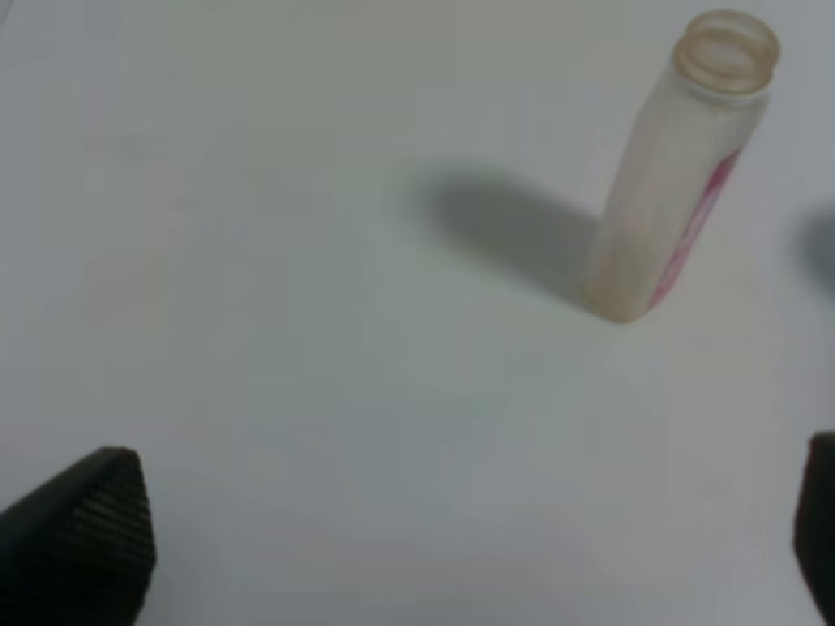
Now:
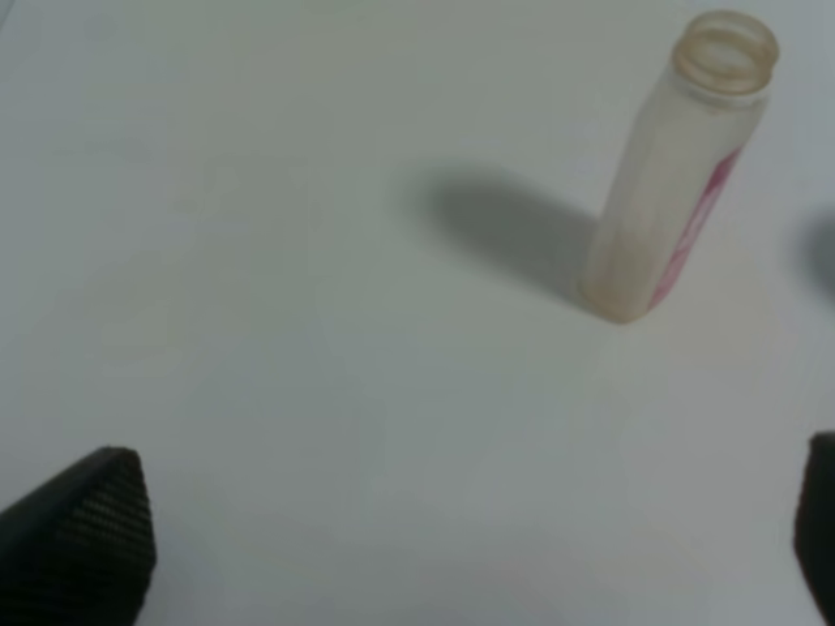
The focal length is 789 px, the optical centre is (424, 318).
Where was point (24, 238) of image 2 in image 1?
[24, 236]
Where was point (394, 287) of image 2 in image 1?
[394, 286]
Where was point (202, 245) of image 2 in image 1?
[203, 244]
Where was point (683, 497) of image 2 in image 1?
[683, 496]
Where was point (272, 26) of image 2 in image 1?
[272, 26]
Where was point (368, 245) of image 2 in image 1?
[368, 245]
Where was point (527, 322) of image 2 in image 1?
[528, 322]
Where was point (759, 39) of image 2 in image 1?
[761, 39]
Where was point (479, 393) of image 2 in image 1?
[479, 392]
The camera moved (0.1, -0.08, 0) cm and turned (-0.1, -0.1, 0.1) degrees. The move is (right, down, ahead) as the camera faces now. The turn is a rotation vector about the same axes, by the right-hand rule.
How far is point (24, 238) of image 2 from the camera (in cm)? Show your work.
Match in image 1: (24, 236)
Lens distortion: small
Corrected for the turn = (24, 236) rotated by (0.1, 0.1, -0.1) degrees = (26, 235)
Parallax in y = 235 - 238 = -3 px, too small to triangulate
Estimated depth: about 42.1 cm
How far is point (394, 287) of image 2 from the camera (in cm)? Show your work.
Match in image 1: (394, 286)
Lens distortion: small
Corrected for the turn = (394, 286) rotated by (0.1, 0.1, -0.1) degrees = (395, 285)
Parallax in y = 285 - 287 = -2 px, too small to triangulate
Estimated depth: about 41.7 cm
